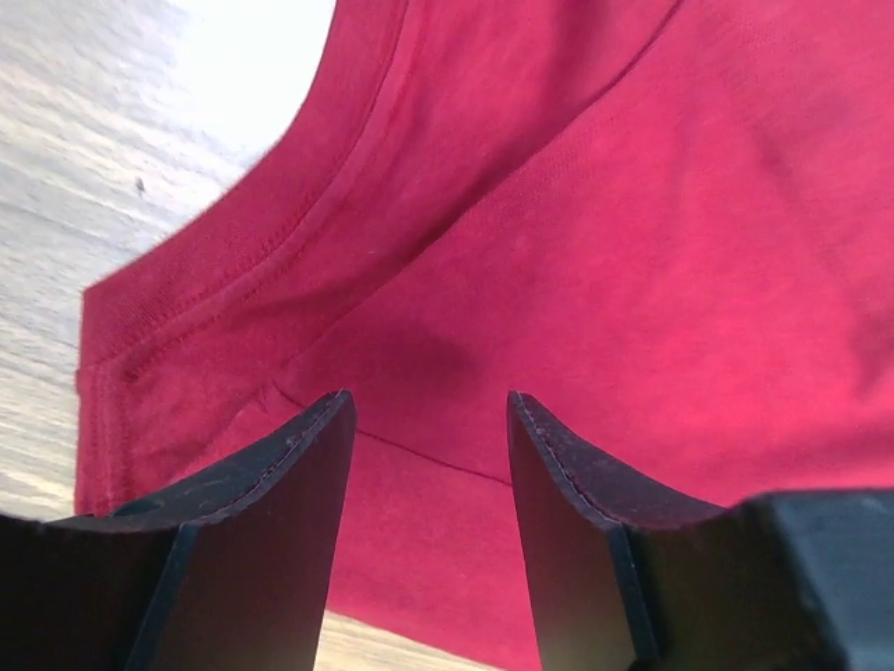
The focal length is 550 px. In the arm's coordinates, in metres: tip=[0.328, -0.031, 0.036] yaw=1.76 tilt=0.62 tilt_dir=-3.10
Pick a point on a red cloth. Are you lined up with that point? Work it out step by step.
Red cloth: at (609, 208)
Where the gripper would land if it went straight down: (424, 377)
Gap right in the picture ≈ 0.054 m
Gap up in the picture ≈ 0.051 m
Picture right, in the arm's axes = (cos(yaw), sin(yaw)) = (cos(1.76), sin(1.76)) = (-0.188, 0.982)
Picture up, in the arm's axes = (-sin(yaw), cos(yaw)) = (-0.982, -0.188)
Move = gap right × picture right + gap up × picture up = 0.054 × (-0.188, 0.982) + 0.051 × (-0.982, -0.188) = (-0.060, 0.043) m
Target = tip + move = (0.328, -0.031) + (-0.060, 0.043) = (0.268, 0.012) m
Distance to move = √((-0.060)² + 0.043²) = 0.074 m
Lined up (within 0.02 m)? 0.074 ≥ 0.02, so no
